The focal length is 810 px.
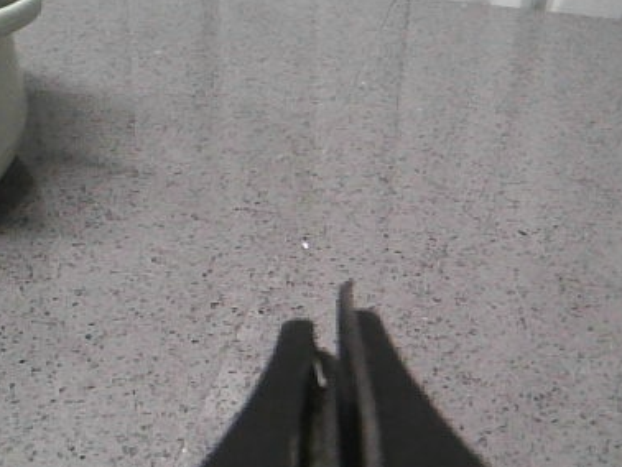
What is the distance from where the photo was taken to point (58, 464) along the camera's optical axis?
31.2cm

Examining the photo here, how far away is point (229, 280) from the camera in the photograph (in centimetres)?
40.0

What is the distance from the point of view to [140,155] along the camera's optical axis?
490 mm

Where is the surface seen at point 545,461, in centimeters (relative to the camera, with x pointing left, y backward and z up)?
(-9.0, -32.2, -8.7)

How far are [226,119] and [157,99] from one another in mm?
55

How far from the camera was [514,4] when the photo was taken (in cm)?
72.7

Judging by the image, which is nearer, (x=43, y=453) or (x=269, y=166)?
(x=43, y=453)

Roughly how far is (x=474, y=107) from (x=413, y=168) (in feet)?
0.330

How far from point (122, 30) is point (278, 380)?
600mm

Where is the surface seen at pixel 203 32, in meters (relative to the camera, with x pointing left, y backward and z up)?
(0.088, -0.651, 0.164)

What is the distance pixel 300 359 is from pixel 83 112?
466 millimetres

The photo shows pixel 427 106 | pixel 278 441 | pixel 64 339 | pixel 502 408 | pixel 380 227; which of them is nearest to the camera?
pixel 278 441

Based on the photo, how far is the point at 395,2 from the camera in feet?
2.386

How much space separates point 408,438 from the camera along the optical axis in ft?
0.272

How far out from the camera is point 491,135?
20.84 inches

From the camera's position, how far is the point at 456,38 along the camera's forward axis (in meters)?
0.663

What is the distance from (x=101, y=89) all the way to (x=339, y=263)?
9.67 inches

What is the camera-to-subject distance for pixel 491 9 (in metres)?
0.722

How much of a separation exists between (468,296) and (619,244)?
0.329 feet

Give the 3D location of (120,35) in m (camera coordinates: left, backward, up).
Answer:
(0.152, -0.638, 0.158)

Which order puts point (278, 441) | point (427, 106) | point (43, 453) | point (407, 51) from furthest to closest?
1. point (407, 51)
2. point (427, 106)
3. point (43, 453)
4. point (278, 441)

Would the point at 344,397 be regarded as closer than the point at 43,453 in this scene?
Yes
